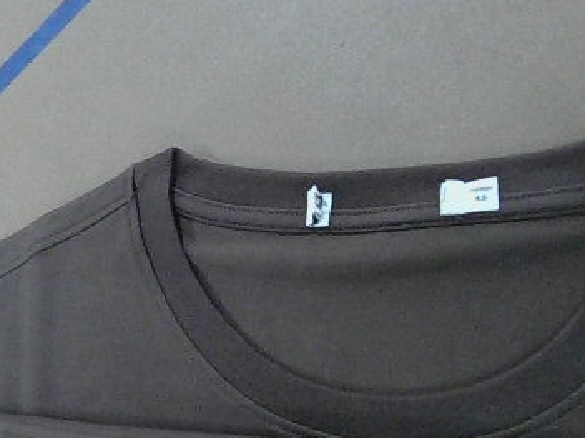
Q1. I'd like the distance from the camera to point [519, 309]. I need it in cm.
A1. 26.2

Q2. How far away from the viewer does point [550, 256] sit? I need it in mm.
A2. 261

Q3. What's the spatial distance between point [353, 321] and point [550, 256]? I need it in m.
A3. 0.070

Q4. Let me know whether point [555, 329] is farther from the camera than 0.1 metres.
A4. yes

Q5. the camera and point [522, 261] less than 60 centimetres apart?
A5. yes

